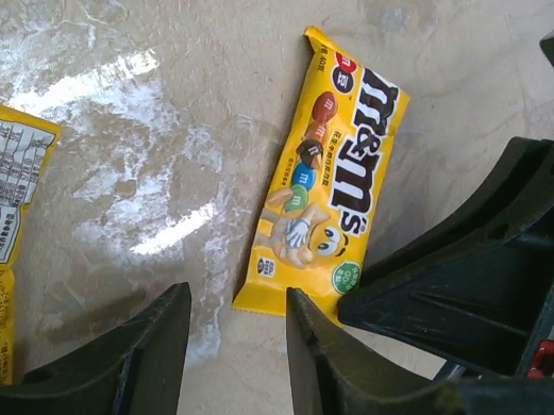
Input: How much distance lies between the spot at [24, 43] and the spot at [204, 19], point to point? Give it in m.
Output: 0.068 m
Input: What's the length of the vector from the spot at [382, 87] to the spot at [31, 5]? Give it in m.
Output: 0.149 m
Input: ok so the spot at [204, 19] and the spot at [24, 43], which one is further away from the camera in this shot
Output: the spot at [204, 19]
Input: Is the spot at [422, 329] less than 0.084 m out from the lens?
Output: no
